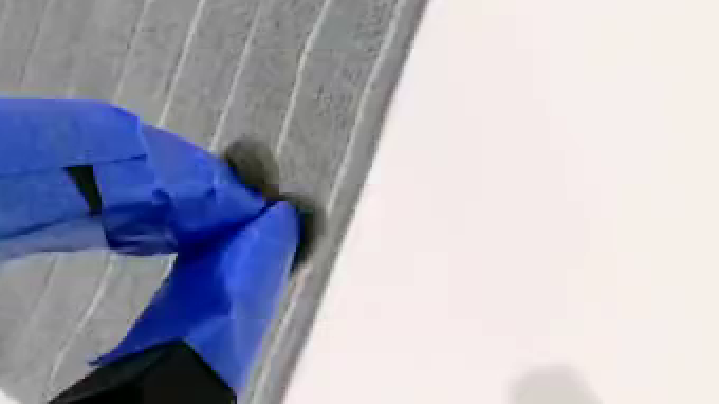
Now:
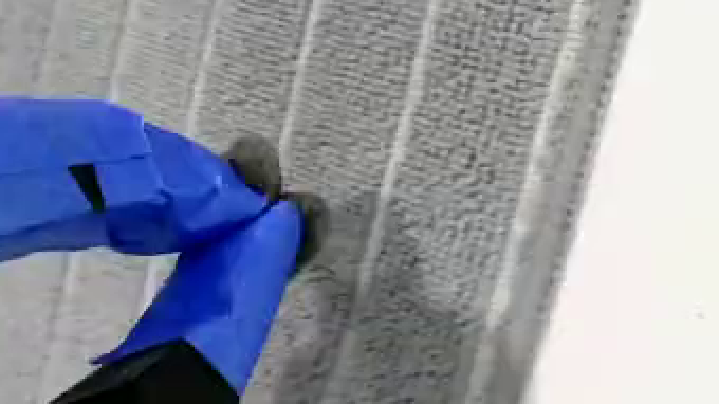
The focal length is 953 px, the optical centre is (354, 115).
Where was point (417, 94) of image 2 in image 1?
out of view
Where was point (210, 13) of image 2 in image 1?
out of view
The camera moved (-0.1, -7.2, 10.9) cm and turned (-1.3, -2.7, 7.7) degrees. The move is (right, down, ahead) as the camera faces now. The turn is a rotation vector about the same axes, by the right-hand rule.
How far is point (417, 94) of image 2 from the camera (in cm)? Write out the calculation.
In image 1: out of view, so can't triangulate
Depth by eye ≈ 15.6 cm
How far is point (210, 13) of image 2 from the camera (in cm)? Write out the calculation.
In image 1: out of view, so can't triangulate
Depth by eye ≈ 18.6 cm
